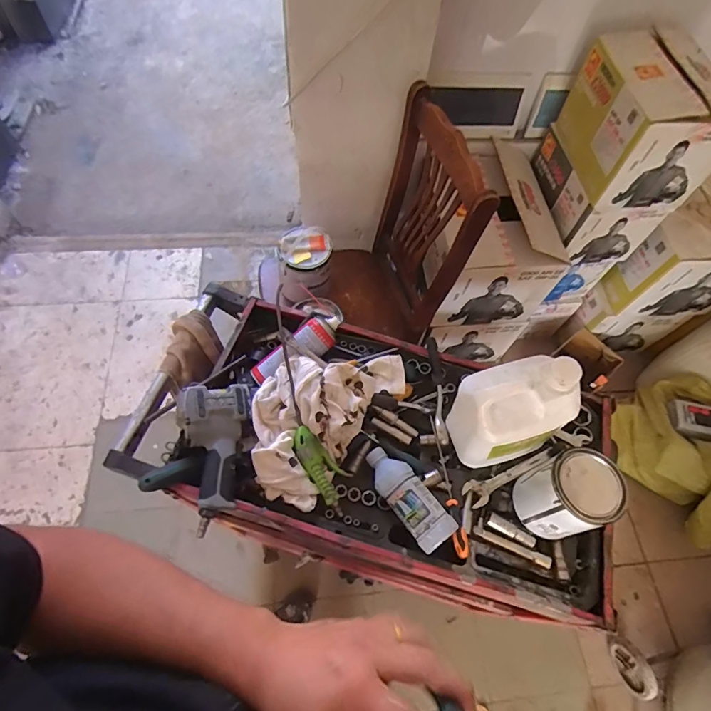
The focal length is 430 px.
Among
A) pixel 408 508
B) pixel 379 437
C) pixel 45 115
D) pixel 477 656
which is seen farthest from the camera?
pixel 45 115

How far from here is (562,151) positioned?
124.5 centimetres

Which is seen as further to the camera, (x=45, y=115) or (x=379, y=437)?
(x=45, y=115)

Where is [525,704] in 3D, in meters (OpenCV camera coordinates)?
(0.490, 1.005, 1.244)

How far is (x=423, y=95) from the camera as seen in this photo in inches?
39.28

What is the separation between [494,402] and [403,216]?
81.4cm

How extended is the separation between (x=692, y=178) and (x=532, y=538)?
0.981 m

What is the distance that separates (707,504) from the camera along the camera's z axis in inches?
50.06

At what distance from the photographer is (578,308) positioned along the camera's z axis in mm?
1631

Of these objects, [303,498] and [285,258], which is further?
[285,258]

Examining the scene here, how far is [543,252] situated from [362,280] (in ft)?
1.781

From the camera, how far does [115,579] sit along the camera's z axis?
1.155ft

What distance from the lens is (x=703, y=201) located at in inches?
52.53

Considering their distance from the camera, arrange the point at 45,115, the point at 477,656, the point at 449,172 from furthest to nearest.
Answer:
the point at 45,115 > the point at 477,656 > the point at 449,172

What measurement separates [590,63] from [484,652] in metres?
1.671

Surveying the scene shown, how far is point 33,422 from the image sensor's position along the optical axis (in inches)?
57.83

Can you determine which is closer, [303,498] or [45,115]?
[303,498]

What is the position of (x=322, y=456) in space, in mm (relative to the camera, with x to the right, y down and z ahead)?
(-54, 163, 699)

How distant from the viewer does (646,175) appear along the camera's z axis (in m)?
1.036

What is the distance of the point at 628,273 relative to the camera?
56.09 inches

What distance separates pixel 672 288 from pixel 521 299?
48.8 centimetres

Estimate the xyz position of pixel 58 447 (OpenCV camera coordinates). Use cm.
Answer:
(-99.6, 30.9, 144.4)

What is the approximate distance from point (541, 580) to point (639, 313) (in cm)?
119.0
